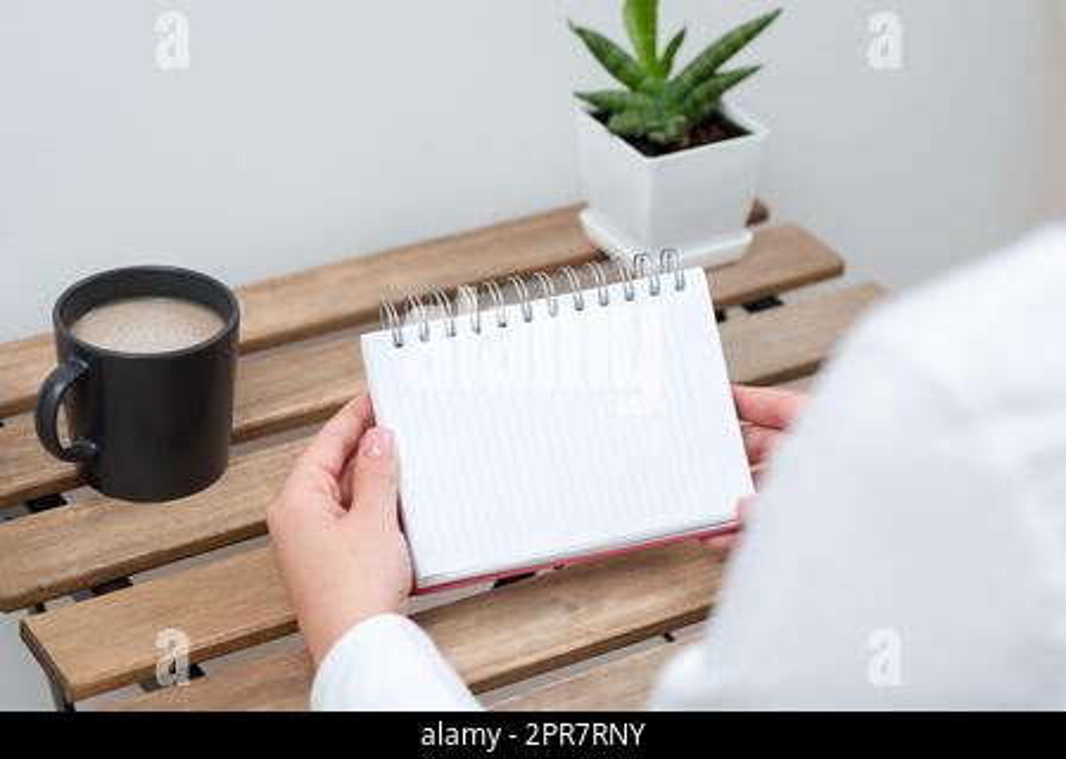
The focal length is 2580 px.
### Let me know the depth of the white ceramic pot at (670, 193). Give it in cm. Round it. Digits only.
137

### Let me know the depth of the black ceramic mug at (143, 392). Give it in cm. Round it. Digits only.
117

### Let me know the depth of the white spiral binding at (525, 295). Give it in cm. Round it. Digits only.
119

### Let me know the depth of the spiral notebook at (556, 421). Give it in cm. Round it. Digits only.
117

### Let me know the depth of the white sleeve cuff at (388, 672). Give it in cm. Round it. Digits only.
104

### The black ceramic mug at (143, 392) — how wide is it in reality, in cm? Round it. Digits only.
9

